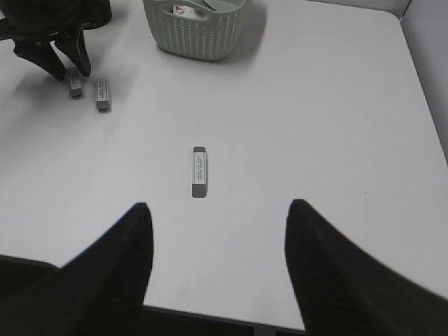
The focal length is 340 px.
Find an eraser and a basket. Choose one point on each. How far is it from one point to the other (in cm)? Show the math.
Eraser: at (199, 185), depth ≈ 38.1 cm
Basket: at (207, 38), depth ≈ 48.5 cm
Offset across the image ≈ 19.7 cm
Depth offset = 48.5 − 38.1 = 10.4 cm
Straight-line distance = √(offset across the image² + depth offset²) = √(19.7² + 10.4²) = 22.3 cm
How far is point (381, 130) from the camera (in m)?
0.462
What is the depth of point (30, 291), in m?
0.069
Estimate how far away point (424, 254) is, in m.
0.360
